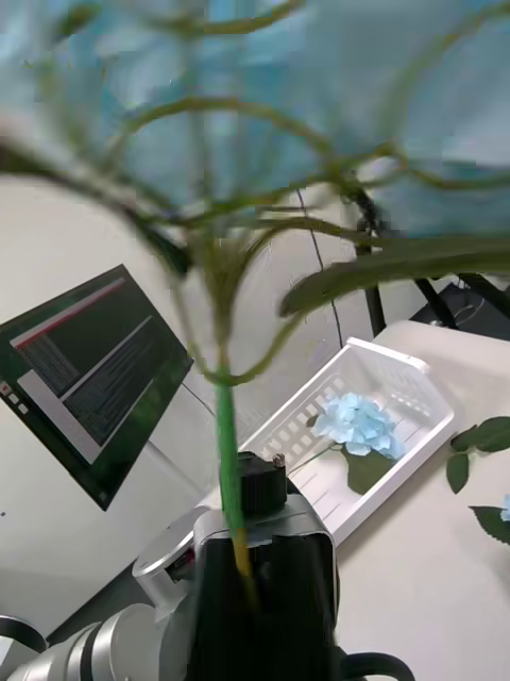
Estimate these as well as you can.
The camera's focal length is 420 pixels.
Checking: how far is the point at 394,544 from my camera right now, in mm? Depth: 552 millimeters.
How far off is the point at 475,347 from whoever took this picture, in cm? The point at 475,347 sits about 74.0 centimeters away.
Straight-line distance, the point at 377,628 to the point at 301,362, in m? Straight line: 1.818 meters.
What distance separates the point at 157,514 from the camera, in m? 2.417 meters from the camera.
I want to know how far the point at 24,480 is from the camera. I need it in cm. I'd estimate 219.5 centimeters.
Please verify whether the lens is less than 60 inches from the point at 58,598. no
